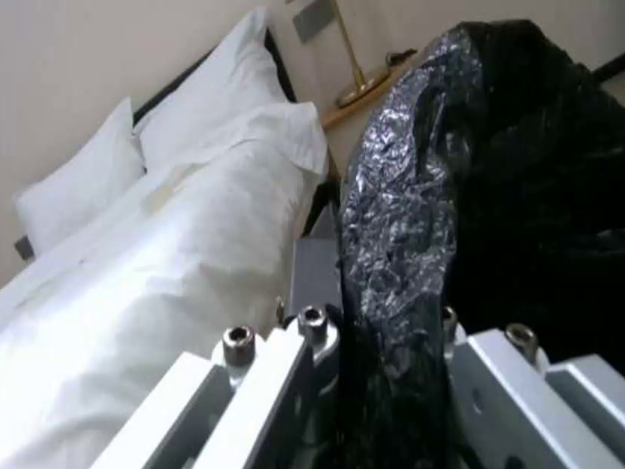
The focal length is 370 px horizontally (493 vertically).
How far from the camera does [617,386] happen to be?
71mm

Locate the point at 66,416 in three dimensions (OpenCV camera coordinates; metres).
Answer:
(-0.220, 0.122, 0.329)

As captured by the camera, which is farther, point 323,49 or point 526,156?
point 323,49

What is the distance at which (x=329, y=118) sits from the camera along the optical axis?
4.600ft

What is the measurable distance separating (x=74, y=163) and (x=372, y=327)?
200.6 centimetres

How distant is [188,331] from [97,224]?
3.218ft

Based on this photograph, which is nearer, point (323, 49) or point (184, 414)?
point (184, 414)

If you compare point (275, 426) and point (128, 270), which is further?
point (128, 270)

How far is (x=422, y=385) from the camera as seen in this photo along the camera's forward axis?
0.087 m

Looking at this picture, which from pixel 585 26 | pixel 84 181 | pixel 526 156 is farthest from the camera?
pixel 84 181

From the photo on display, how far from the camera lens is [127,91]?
1.721 meters

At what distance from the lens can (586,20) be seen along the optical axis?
142.6 cm

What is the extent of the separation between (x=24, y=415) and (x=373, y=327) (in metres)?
0.384

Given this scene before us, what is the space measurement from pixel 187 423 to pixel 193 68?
1757 millimetres

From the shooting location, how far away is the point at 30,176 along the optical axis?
1.889 meters

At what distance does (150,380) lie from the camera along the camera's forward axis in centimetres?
39.4

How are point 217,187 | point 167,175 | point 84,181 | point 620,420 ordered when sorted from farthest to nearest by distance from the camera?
1. point 84,181
2. point 167,175
3. point 217,187
4. point 620,420

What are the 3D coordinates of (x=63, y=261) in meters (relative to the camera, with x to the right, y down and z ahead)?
(-0.882, 0.071, 1.307)

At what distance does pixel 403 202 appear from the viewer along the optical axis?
4.20 inches

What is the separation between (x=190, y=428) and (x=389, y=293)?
54 millimetres

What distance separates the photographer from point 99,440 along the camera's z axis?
0.328m

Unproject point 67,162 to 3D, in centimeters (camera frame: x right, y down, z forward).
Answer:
(-123.0, -27.2, 185.0)

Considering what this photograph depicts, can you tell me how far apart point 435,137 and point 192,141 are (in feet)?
4.859
